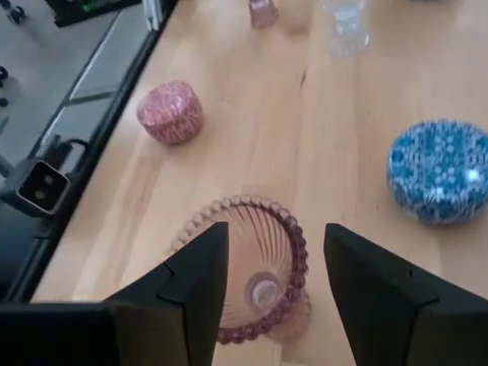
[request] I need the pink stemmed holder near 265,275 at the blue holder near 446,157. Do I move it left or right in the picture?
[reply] right
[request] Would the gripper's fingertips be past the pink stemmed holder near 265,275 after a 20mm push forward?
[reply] no
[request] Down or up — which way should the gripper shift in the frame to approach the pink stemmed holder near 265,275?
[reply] down
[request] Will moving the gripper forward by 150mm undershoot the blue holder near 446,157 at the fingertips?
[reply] no
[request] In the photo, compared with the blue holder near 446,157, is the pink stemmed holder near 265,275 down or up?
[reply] down
